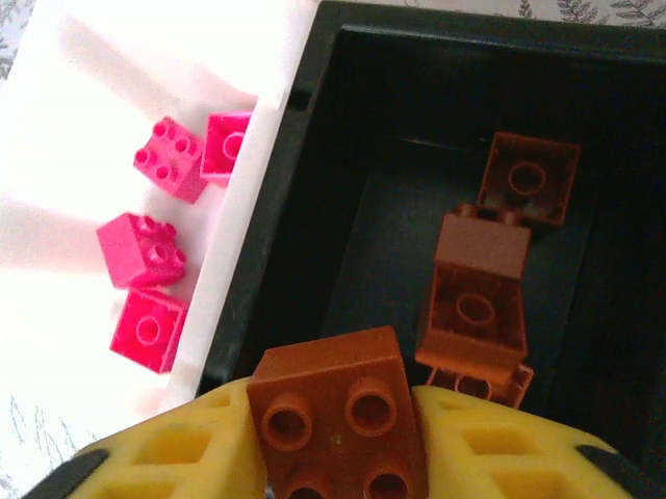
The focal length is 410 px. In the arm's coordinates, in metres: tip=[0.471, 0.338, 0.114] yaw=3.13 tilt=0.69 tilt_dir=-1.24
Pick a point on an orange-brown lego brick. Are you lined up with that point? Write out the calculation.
Orange-brown lego brick: at (333, 405)
Where the gripper would land if lowered vertically: (341, 403)
Error right in the image ~ 0.002 m
Error up in the image ~ 0.002 m
Image right, in the arm's axes = (cos(yaw), sin(yaw)) = (cos(3.13), sin(3.13)) = (-1.000, 0.012)
Image up, in the arm's axes = (-sin(yaw), cos(yaw)) = (-0.012, -1.000)
Move = error right * image right + error up * image up = 0.002 * (-1.000, 0.012) + 0.002 * (-0.012, -1.000) = (-0.002, -0.002) m
New position = tip + move = (0.471, 0.338) + (-0.002, -0.002) = (0.469, 0.336) m
Length of the move = sqrt((-0.002)**2 + (-0.002)**2) = 0.003 m
Lined up (within 0.02 m)? 0.003 < 0.02, so yes
